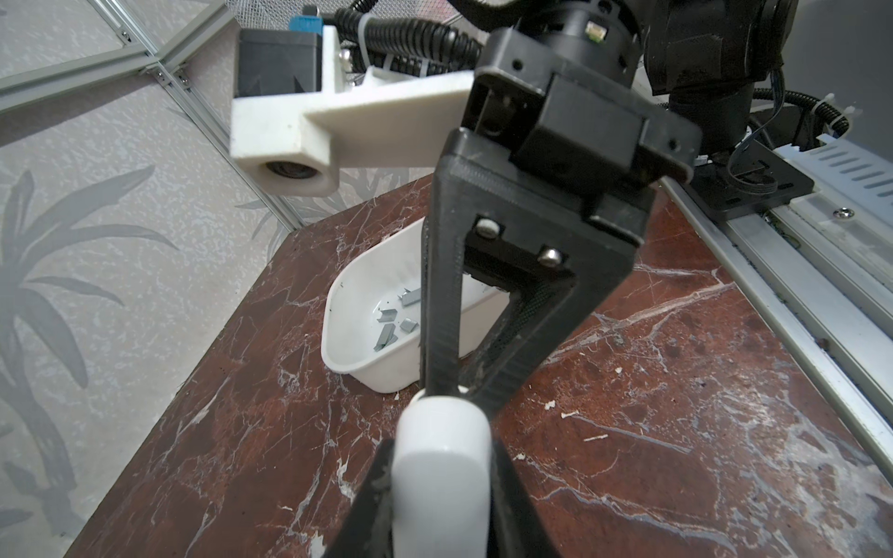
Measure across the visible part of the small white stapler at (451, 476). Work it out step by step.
Real span ~ 2.3 cm
Opposite edges: (390, 476), (490, 476)
Span in pixels = 490 - 390 = 100 px
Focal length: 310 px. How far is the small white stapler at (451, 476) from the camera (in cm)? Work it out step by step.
Depth = focal length * real span / span in pixels = 310 * 2.3 / 100 = 7.1 cm
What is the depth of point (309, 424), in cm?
32.8
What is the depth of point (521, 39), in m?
0.081
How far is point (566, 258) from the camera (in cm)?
9.8
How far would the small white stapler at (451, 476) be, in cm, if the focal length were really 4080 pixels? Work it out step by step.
Depth = focal length * real span / span in pixels = 4080 * 2.3 / 100 = 93.8 cm
